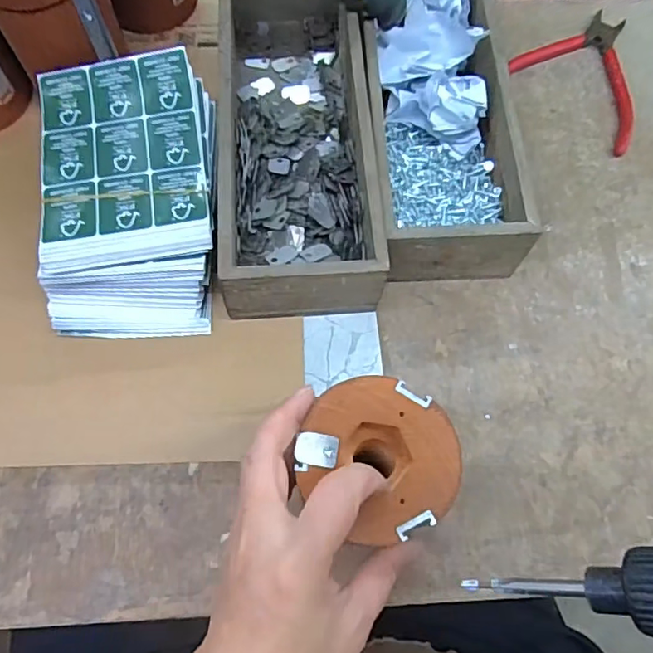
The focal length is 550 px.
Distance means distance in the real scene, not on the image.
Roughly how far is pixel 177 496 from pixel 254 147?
24.8 cm

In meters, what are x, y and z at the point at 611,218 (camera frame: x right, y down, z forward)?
(0.216, -0.082, 0.425)

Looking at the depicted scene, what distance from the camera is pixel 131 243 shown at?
1.102 feet

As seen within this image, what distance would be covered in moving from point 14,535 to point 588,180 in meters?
0.477

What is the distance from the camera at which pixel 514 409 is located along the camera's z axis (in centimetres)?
36.9

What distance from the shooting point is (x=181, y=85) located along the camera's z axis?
0.375m

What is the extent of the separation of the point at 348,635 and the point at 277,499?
0.209ft

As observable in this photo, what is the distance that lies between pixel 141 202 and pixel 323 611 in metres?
0.256

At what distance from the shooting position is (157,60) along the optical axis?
14.75 inches

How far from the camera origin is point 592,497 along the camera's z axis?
34.9 centimetres

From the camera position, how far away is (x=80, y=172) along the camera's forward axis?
353 millimetres

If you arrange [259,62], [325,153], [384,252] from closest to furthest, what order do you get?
1. [384,252]
2. [325,153]
3. [259,62]

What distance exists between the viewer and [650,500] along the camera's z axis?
35.1 centimetres

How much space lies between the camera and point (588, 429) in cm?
36.5

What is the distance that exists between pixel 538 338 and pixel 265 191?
0.215m

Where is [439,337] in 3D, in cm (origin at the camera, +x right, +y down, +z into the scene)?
(7.8, 0.8, 38.8)

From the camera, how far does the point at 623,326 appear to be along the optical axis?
39.3 centimetres

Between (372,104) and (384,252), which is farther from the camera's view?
(372,104)

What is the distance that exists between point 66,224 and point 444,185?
0.261m

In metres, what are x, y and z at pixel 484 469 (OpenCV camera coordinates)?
(0.101, 0.091, 0.353)

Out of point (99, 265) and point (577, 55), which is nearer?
point (99, 265)

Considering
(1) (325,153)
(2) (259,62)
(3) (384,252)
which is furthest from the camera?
(2) (259,62)

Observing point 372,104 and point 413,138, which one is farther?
point 413,138
